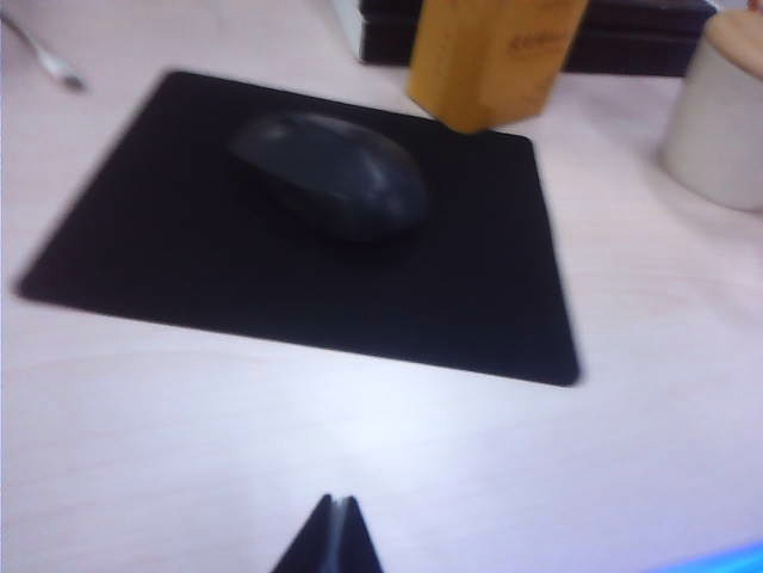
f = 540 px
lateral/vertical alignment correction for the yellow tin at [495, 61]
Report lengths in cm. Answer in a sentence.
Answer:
Aligning the claw with the yellow tin in the gripper's own frame takes 6.4 cm right and 4.3 cm up.
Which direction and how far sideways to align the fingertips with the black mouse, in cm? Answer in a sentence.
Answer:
The lateral move that lines the hand up with the black mouse is 1.6 cm left.
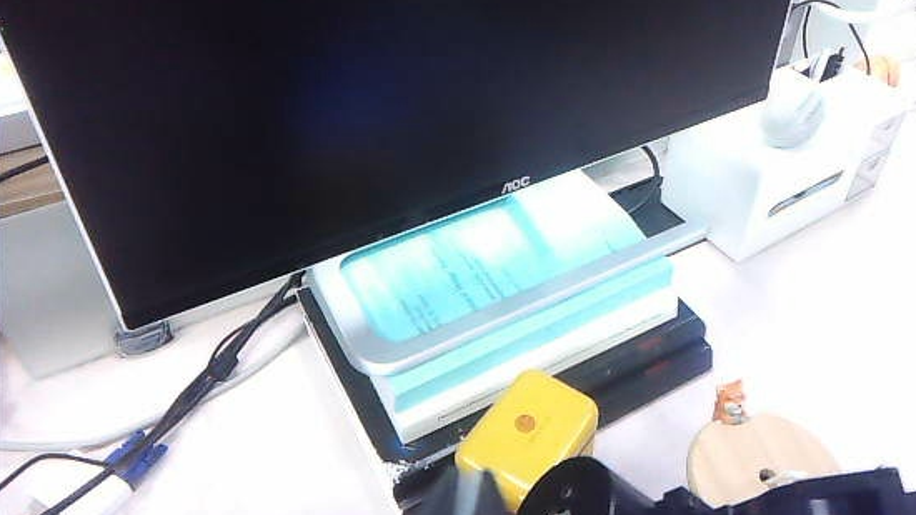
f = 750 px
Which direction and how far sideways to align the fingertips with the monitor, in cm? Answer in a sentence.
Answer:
The lateral move that lines the hand up with the monitor is 7.7 cm left.
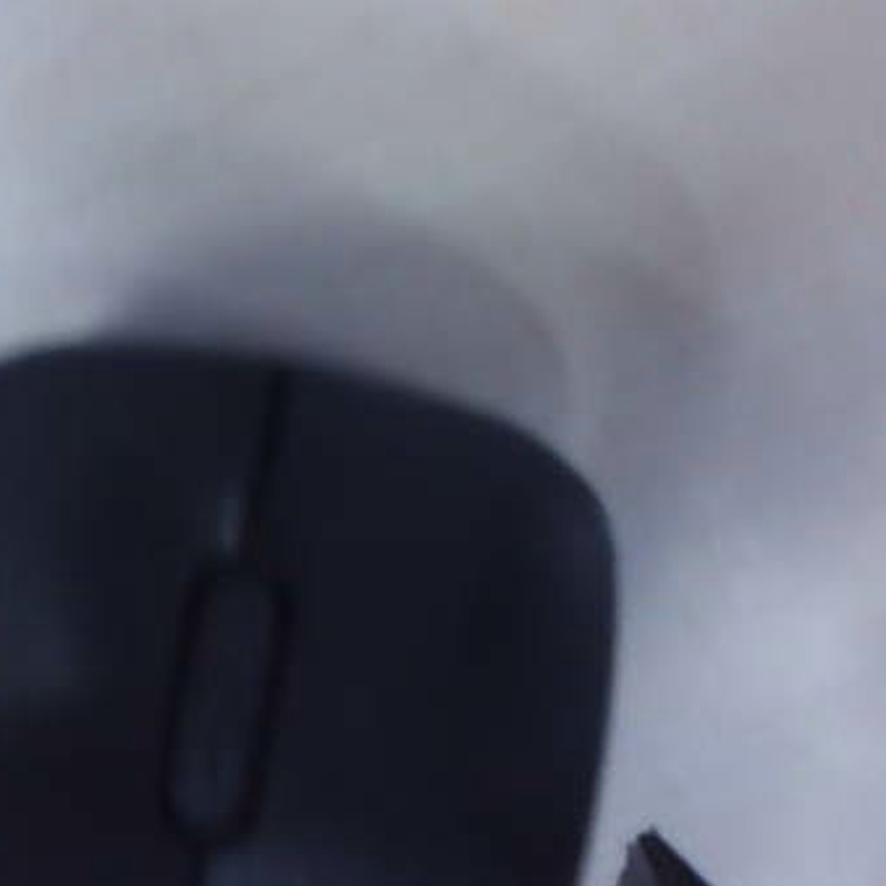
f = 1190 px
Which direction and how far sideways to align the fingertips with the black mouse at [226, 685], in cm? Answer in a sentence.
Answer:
The lateral move that lines the hand up with the black mouse at [226, 685] is 0.5 cm right.
